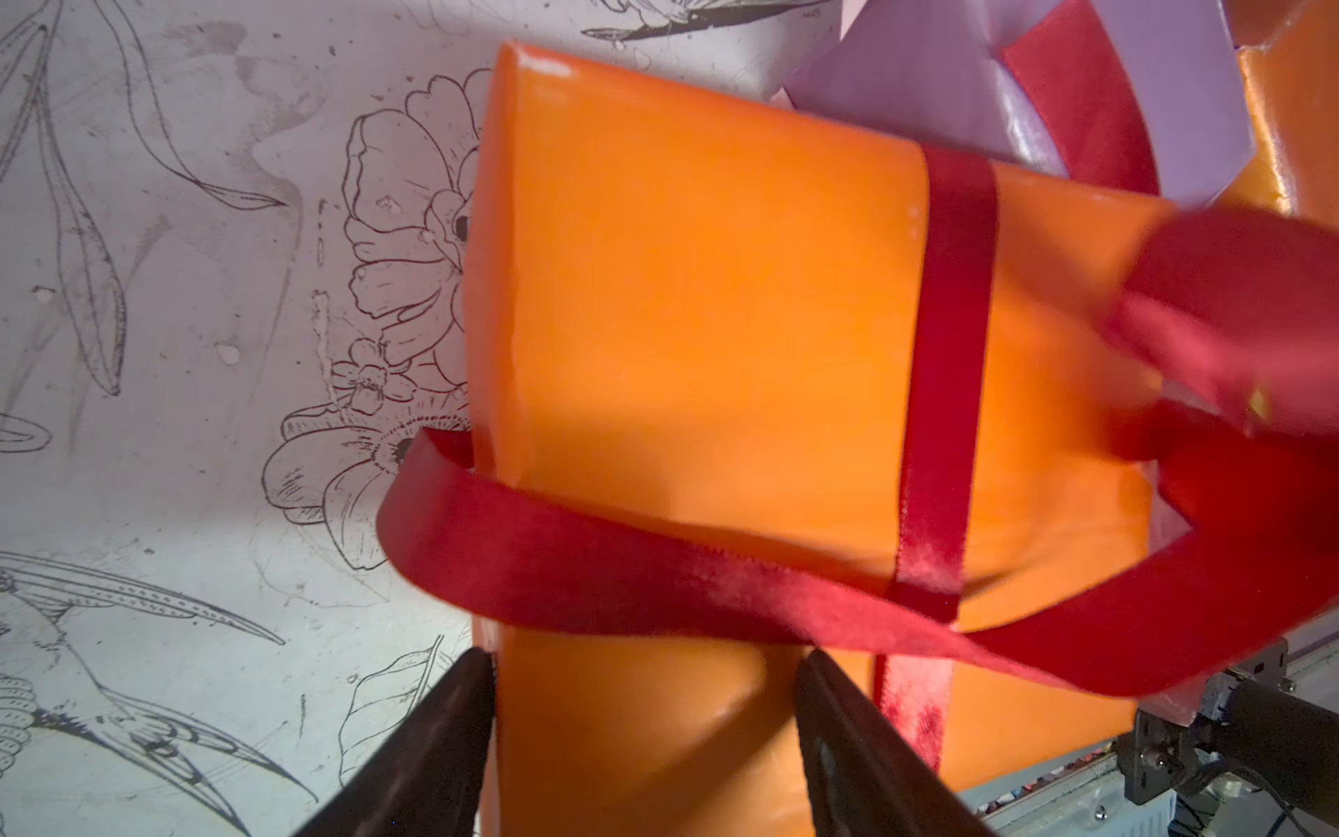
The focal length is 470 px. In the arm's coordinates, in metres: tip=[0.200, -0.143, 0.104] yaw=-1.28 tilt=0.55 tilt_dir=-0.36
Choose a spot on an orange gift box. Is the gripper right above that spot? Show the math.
Orange gift box: pixel (688, 327)
Spot straight below the gripper: (646, 676)
Offset right in the image ≈ 0.003 m
Offset up in the image ≈ 0.064 m
Image right, in the arm's axes = (cos(yaw), sin(yaw)) = (cos(-1.28), sin(-1.28)) = (0.287, -0.958)
Image up, in the arm's axes = (-sin(yaw), cos(yaw)) = (0.958, 0.287)
Move = offset right × image right + offset up × image up = 0.003 × (0.287, -0.958) + 0.064 × (0.958, 0.287) = (0.062, 0.015) m
New position = tip + move = (0.200, -0.143) + (0.062, 0.015) = (0.262, -0.128) m
Length of the move = √(0.062² + 0.015²) = 0.064 m
Lined up (within 0.02 m)? 0.064 ≥ 0.02, so no
